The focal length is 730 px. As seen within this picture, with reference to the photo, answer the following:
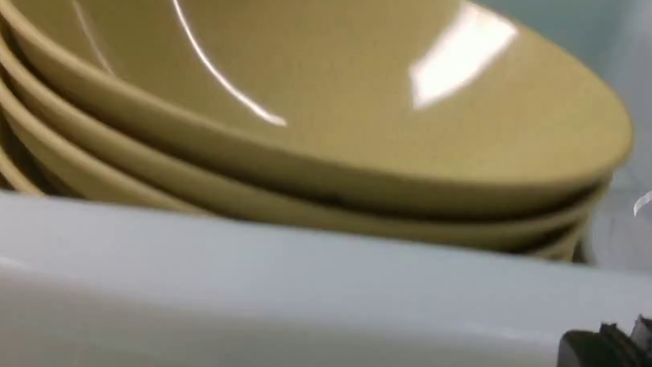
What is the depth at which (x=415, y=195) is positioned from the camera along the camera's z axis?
0.559ft

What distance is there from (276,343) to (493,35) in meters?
0.228

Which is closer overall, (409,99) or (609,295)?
(609,295)

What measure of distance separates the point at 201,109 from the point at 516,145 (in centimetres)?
13.6

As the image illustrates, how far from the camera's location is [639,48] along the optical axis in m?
0.558

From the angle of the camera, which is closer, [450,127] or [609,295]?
[609,295]

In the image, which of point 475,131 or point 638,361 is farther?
point 475,131

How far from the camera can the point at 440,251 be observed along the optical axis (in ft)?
0.528

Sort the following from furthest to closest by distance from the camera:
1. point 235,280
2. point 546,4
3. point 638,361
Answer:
point 546,4, point 235,280, point 638,361

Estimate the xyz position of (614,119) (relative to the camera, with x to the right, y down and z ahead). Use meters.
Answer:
(0.099, -0.022, 0.248)

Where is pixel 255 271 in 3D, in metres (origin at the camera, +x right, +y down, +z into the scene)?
(-0.014, 0.018, 0.146)

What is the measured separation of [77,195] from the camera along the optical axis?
0.187m

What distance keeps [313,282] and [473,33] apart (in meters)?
0.216

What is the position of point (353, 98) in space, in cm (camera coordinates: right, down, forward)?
(1.3, -3.9, 33.8)

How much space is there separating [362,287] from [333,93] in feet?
0.669

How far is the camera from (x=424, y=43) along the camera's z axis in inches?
13.33

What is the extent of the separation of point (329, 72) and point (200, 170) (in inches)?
7.25

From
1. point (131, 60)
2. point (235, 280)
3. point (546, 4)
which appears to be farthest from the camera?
point (546, 4)

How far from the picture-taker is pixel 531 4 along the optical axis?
59.7 centimetres

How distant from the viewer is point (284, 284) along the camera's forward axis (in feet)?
0.472

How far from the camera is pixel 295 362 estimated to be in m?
0.138

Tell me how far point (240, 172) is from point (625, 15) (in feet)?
1.687

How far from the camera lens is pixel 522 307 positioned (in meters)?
0.146
